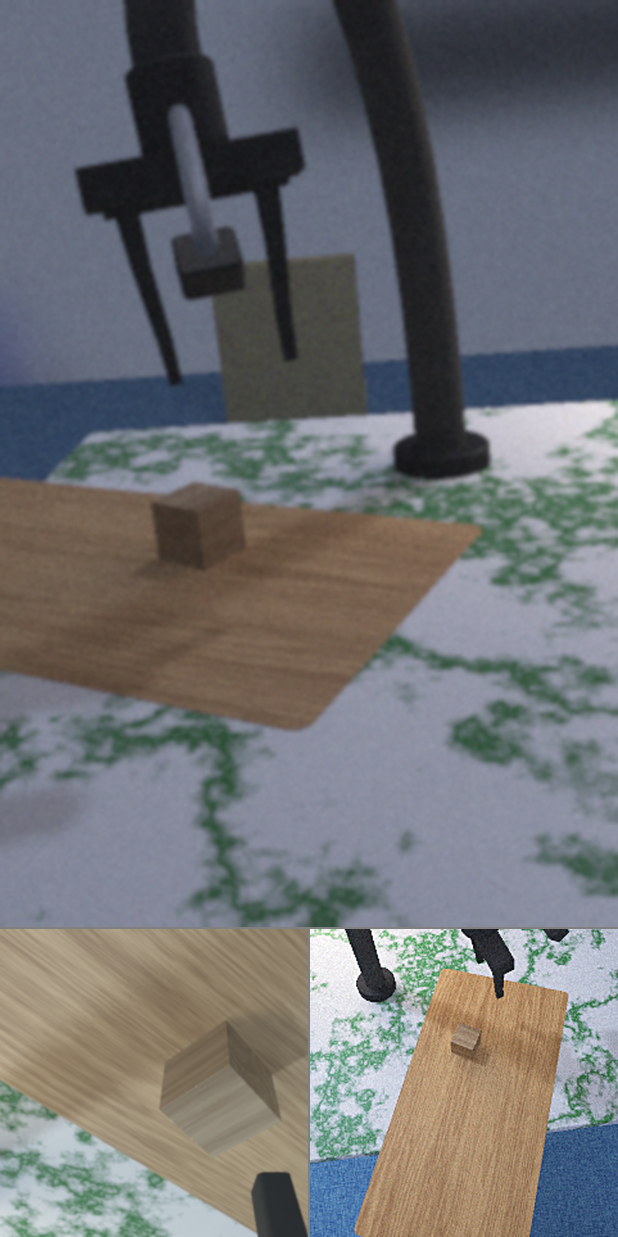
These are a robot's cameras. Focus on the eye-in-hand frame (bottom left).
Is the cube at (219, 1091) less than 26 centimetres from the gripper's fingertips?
Yes.
